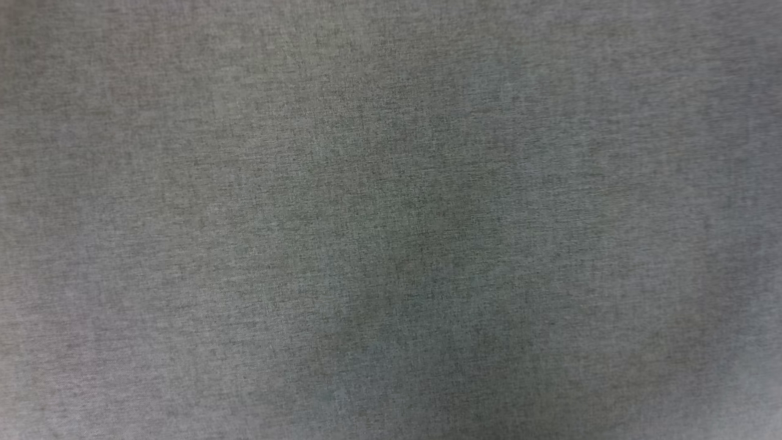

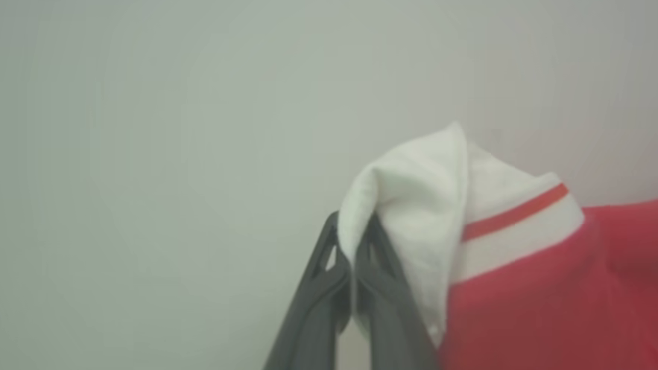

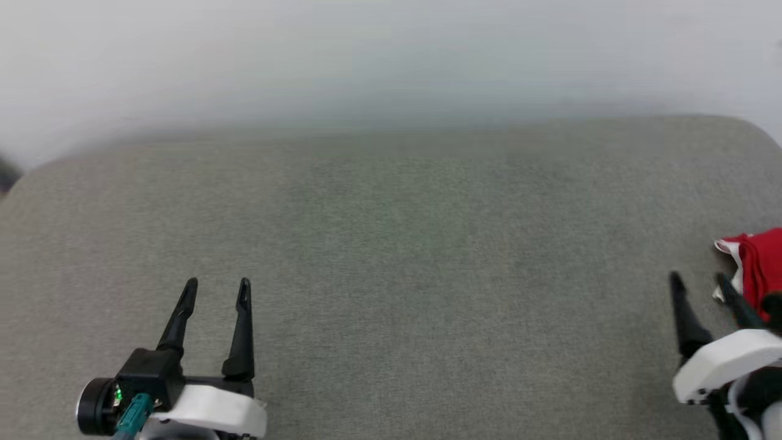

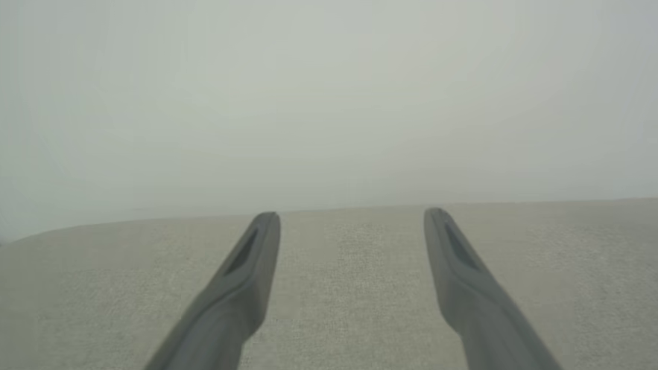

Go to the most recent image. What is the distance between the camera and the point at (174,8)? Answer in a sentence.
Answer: The picture puts the point at (174,8) at a depth of 52.3 centimetres.
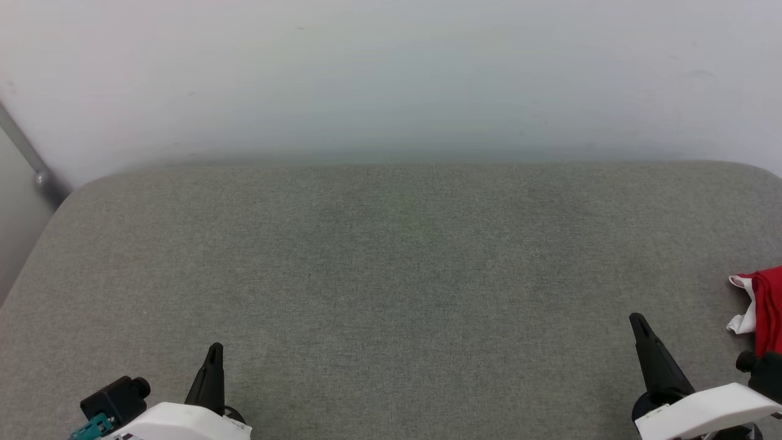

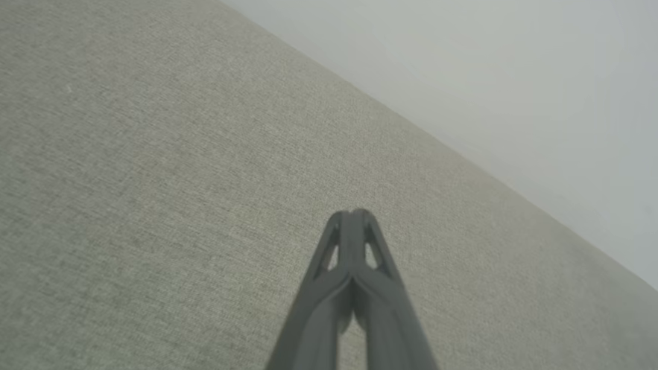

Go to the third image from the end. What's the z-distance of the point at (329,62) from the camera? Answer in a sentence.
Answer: Relative to the camera, the point at (329,62) sits at a depth of 55.0 centimetres.
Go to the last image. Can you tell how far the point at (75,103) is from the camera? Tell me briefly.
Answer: The depth of the point at (75,103) is 22.4 centimetres.
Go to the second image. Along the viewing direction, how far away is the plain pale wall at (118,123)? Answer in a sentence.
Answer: Looking through the camera, the plain pale wall at (118,123) is about 18.8 centimetres away.
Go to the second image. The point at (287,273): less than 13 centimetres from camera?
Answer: No.
